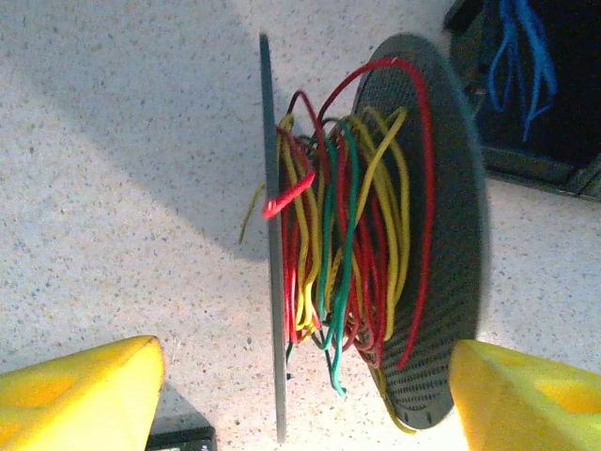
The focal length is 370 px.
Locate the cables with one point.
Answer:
[347,244]

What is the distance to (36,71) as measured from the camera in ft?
0.988

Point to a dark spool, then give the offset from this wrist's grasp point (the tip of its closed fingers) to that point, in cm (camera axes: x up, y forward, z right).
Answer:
(441,254), offset (2.3, 4.1, 5.1)

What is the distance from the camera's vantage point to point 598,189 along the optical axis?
0.937 ft

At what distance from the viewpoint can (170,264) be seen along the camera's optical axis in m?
0.292

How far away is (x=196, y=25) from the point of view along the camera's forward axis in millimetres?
318

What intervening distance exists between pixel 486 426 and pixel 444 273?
0.063m

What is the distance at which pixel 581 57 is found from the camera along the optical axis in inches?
12.36

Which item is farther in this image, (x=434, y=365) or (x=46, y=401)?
(x=434, y=365)

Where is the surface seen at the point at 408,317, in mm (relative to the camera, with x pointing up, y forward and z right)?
(-40, 160, 47)

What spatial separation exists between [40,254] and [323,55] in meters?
0.286

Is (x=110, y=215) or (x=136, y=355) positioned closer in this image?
(x=136, y=355)

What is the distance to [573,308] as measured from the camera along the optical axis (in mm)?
316

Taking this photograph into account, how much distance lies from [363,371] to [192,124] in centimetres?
24.8

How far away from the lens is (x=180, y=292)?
290 millimetres

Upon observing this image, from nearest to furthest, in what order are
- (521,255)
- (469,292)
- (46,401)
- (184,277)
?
(46,401)
(469,292)
(184,277)
(521,255)

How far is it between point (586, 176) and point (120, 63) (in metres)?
0.388

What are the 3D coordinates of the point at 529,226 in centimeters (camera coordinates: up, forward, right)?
(-0.2, 32.1, 20.3)

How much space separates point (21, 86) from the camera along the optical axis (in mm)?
299
